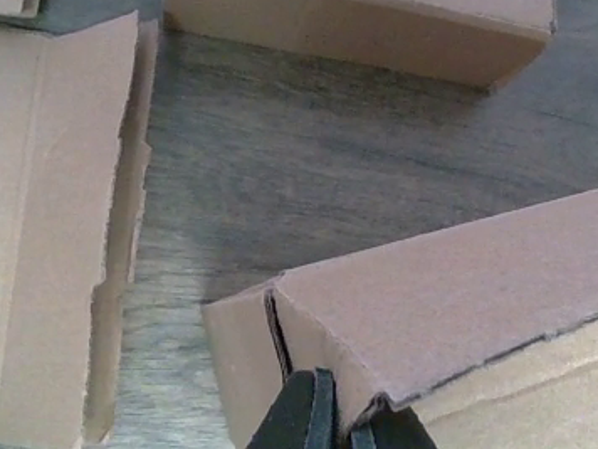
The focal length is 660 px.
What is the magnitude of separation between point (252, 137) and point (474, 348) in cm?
24.8

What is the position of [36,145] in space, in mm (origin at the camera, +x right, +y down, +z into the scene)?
(-117, -35, 296)

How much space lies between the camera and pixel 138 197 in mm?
269

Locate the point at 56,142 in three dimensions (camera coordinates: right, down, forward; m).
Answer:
(-0.104, -0.036, 0.287)

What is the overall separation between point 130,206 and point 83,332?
0.051 meters

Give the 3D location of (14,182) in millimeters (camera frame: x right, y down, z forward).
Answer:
(-125, -19, 295)

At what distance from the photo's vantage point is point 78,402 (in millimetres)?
243

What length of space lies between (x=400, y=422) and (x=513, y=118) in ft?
1.021

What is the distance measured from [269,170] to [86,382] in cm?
13.0

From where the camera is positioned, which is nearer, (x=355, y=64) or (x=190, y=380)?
(x=190, y=380)

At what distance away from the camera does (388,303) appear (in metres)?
0.106

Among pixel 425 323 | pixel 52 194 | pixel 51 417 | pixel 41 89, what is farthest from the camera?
pixel 41 89

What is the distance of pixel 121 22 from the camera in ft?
0.924

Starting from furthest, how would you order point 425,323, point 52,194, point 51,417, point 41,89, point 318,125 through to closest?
1. point 318,125
2. point 41,89
3. point 52,194
4. point 51,417
5. point 425,323

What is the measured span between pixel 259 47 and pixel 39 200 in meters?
0.130

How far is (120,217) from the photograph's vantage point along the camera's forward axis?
10.35 inches

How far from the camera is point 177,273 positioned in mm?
306

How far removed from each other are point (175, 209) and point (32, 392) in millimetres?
97

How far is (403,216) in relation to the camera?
33.2cm

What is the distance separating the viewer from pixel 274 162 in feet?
1.064

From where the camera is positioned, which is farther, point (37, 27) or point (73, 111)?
point (37, 27)

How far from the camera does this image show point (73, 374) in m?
0.247

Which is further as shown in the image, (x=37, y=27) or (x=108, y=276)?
(x=37, y=27)
